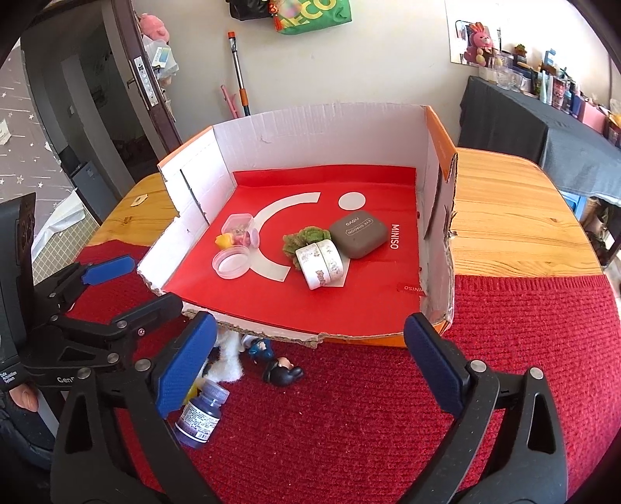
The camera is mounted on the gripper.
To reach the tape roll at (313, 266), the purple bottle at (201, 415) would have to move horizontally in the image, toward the right.
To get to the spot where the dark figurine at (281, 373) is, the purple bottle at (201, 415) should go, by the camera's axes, 2.3 inches to the right, 1.3 inches up and 0.8 inches forward.
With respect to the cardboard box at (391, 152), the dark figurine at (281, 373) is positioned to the left in the frame.
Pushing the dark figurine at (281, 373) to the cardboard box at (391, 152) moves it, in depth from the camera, farther
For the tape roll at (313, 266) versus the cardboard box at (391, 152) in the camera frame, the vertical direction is down.
